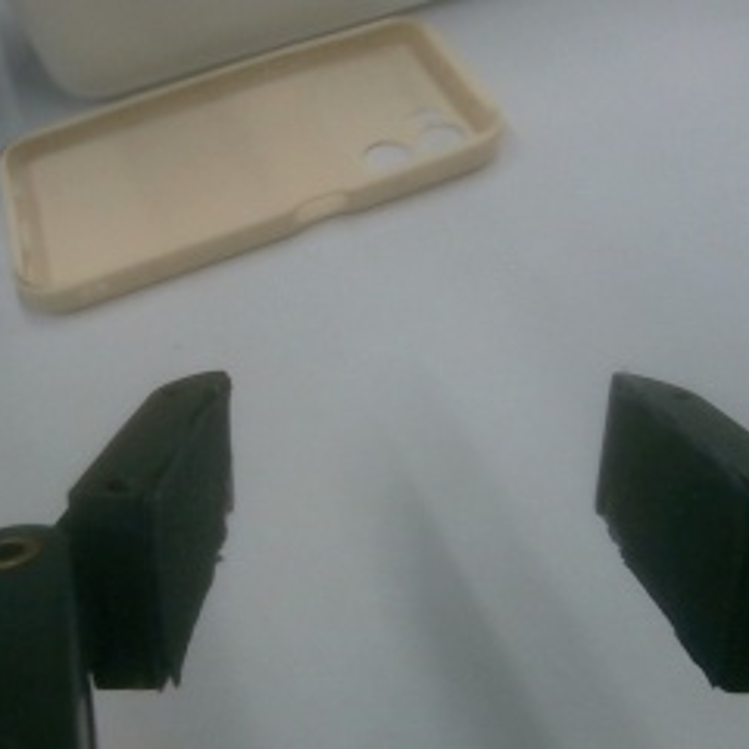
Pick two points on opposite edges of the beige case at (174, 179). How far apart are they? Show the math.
True span ≈ 16.8 cm
Opposite edges: (11, 238), (463, 76)
Span in the image = √((463 - 11)² + (238 - 76)²) = 480 px
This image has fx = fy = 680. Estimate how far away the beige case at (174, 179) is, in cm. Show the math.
Depth = focal length · true span / span in the image = 680 · 16.8 / 480 = 23.8 cm
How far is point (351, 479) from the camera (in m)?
0.177
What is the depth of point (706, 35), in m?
0.256
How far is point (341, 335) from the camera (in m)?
0.200
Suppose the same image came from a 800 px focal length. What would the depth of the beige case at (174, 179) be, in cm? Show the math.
Depth = focal length · true span / span in the image = 800 · 16.8 / 480 = 28.0 cm
